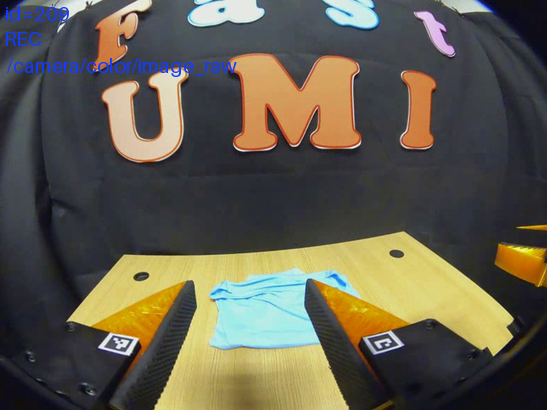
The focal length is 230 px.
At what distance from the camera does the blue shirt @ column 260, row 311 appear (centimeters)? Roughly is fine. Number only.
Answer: 49
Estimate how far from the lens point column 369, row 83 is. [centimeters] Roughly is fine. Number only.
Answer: 56
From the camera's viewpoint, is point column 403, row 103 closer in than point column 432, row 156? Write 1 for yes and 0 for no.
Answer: 1
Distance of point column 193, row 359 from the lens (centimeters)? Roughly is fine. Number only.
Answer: 33
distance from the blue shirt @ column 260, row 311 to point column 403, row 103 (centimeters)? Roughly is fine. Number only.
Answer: 84
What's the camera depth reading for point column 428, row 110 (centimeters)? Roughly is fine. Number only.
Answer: 61
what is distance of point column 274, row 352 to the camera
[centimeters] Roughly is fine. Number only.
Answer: 37
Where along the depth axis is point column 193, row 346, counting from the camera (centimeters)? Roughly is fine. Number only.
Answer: 37
